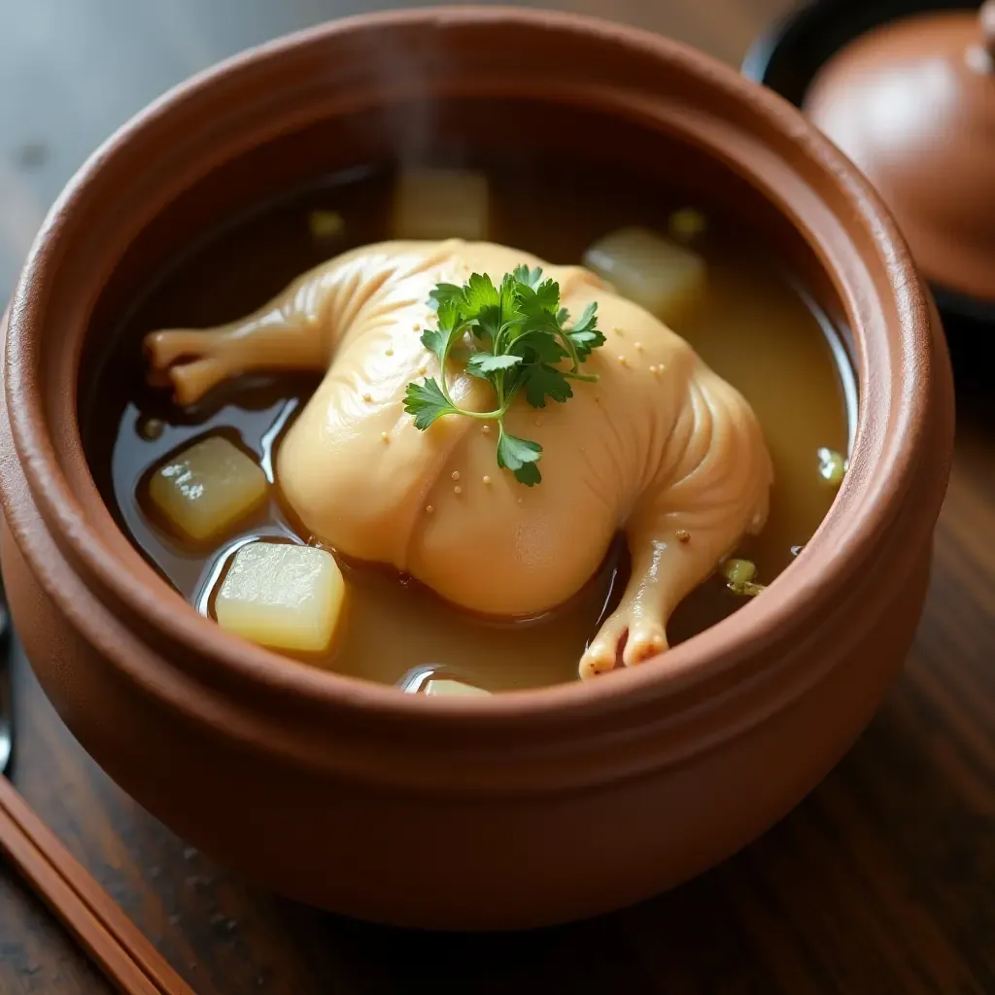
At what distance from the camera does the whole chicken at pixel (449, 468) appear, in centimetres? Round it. 53 centimetres
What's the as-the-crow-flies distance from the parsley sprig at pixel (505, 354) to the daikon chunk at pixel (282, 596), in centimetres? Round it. 9 centimetres
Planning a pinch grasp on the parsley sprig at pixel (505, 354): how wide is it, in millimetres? 56 millimetres
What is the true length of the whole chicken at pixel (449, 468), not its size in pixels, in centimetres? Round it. 18 centimetres
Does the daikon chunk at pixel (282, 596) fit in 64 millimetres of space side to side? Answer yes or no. yes
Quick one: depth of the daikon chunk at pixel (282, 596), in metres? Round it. 0.54 metres
